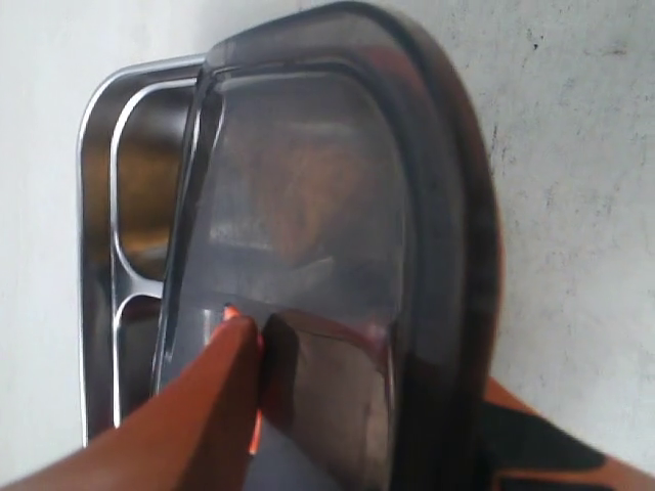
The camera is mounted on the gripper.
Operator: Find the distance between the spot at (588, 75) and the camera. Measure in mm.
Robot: About 159 mm.
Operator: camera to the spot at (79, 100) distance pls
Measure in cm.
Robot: About 29.2 cm.
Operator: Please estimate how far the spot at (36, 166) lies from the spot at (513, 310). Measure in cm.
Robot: About 29.4 cm.
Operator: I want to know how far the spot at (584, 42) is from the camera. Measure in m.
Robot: About 0.159 m.
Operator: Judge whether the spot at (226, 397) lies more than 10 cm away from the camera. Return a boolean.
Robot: False
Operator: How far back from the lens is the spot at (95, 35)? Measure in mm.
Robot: About 279 mm.
